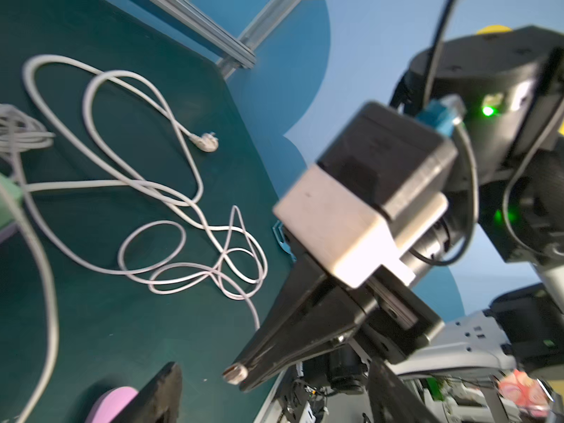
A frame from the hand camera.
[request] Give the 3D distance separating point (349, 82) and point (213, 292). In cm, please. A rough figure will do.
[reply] 57 cm.
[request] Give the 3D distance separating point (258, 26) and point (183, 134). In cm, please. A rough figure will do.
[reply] 40 cm.
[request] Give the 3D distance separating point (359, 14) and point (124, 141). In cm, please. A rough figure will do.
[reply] 58 cm.
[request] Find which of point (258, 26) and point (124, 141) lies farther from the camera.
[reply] Point (258, 26).
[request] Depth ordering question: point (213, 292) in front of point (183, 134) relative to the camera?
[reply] Yes.
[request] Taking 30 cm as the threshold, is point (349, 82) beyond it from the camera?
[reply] Yes.
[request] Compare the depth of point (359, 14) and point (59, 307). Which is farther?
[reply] Point (359, 14).
